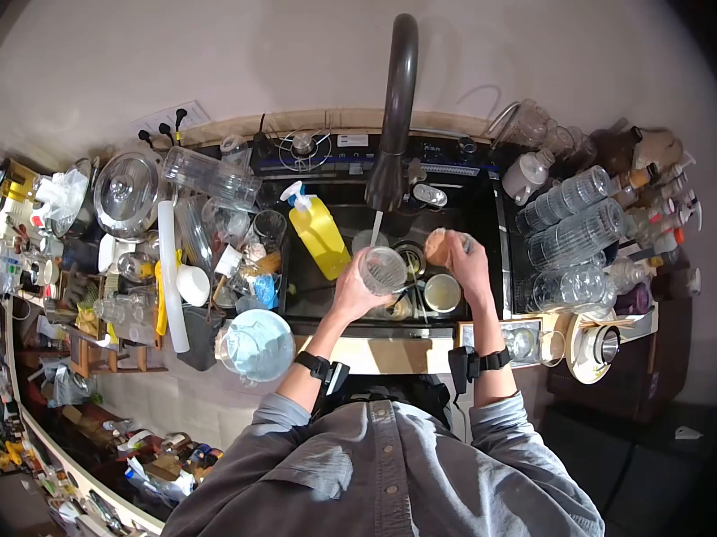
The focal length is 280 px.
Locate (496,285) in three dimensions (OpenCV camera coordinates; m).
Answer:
(0.315, 0.040, 0.570)

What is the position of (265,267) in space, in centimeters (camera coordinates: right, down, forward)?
(-20.9, -0.2, 59.7)

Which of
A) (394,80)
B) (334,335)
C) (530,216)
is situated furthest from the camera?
(530,216)

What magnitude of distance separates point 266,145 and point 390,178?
1.201 ft

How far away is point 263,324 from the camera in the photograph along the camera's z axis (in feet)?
1.630

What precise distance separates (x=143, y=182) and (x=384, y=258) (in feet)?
2.176

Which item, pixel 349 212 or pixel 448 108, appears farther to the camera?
pixel 349 212

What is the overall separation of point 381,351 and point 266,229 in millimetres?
371

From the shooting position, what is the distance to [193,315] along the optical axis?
0.493m

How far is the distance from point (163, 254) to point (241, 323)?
221 mm

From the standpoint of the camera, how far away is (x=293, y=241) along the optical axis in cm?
79.8

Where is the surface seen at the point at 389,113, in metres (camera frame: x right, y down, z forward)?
(0.032, -0.145, 0.228)

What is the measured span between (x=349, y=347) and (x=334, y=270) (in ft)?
0.691

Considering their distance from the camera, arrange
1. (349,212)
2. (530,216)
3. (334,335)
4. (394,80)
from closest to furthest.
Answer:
(394,80) < (334,335) < (530,216) < (349,212)

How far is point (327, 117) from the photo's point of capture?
0.521 m

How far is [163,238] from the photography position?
0.456 m

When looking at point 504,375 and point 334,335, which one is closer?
point 504,375

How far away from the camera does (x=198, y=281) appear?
464 mm

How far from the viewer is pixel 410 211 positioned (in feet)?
1.855

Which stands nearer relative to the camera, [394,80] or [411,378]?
[394,80]

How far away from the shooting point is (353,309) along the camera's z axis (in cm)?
46.2

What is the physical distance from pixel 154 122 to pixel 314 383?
0.702m

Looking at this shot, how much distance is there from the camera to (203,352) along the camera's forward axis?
49.0cm
